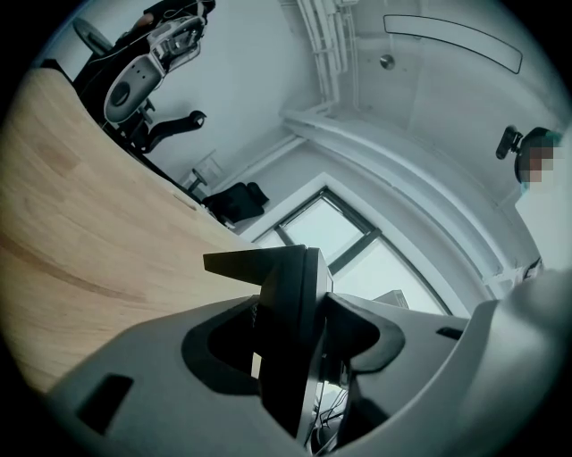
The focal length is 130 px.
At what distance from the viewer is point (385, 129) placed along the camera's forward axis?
4.836 feet

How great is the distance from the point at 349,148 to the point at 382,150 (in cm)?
41.2

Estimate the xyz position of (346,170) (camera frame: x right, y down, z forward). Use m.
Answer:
(0.714, -0.743, 1.555)

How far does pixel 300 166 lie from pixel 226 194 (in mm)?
1067

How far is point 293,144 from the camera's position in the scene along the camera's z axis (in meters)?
1.778

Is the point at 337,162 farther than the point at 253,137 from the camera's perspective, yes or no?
No

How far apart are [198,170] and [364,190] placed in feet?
6.881

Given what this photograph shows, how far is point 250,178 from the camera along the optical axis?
1.910 meters

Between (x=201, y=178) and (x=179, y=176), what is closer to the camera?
(x=201, y=178)

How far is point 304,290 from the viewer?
0.246 feet

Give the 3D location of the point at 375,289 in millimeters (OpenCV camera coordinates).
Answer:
(908, 645, 1217)

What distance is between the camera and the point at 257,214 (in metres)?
1.548

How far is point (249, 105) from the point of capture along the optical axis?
1.455m

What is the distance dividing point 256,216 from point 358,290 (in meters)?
1.436

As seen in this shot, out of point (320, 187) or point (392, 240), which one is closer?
point (392, 240)

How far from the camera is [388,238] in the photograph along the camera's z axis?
4.335 ft

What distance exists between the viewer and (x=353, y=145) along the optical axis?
1.263 meters
